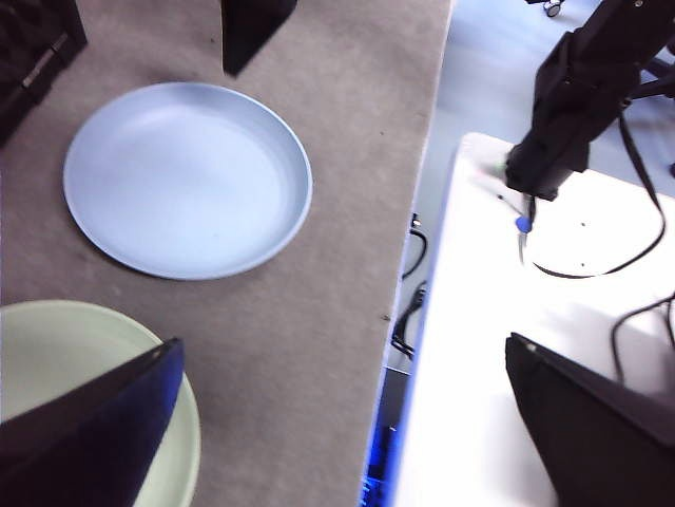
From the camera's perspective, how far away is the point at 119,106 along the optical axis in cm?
42.9

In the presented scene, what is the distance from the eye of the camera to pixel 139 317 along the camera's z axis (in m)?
0.369

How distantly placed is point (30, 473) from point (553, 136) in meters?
0.448

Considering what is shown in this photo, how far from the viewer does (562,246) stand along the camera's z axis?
482 mm

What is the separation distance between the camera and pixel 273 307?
0.393 metres

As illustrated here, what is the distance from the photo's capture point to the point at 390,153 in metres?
0.493

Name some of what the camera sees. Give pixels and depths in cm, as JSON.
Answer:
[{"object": "white table", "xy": [496, 350], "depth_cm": 41.9}, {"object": "blue plate", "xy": [187, 181], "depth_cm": 42.8}]

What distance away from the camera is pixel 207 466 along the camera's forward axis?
33.3 cm

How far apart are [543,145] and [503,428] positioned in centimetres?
25.6

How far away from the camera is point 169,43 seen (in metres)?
0.501

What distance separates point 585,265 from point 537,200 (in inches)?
3.19

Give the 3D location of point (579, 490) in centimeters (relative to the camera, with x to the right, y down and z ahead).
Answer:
(4.9, 4.9, 10.0)

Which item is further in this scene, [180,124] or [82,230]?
[180,124]

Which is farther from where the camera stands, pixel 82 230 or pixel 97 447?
pixel 82 230

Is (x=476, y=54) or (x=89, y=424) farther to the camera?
(x=476, y=54)

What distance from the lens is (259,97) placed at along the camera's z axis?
493 millimetres

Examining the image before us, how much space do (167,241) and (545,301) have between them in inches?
13.58

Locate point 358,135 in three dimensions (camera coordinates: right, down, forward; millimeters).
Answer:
(13, -123, 496)
